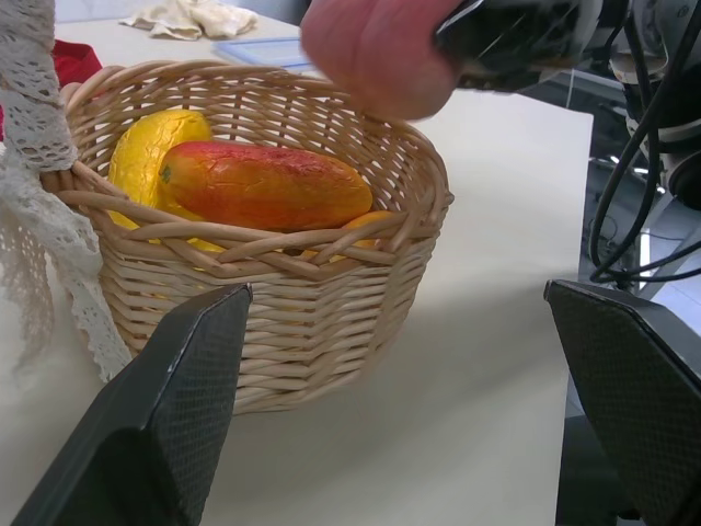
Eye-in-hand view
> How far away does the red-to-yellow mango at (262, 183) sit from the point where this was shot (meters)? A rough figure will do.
About 0.21 m
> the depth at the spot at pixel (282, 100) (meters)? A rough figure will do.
About 0.29 m
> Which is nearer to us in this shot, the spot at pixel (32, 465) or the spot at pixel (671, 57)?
The spot at pixel (32, 465)
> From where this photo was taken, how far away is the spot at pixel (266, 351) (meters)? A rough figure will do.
About 0.17 m
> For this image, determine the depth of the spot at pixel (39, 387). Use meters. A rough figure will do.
About 0.20 m
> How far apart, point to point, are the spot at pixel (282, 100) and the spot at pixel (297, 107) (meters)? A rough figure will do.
About 0.01 m
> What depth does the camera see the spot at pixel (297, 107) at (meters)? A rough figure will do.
About 0.29 m
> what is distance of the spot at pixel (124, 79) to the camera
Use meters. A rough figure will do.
About 0.22 m
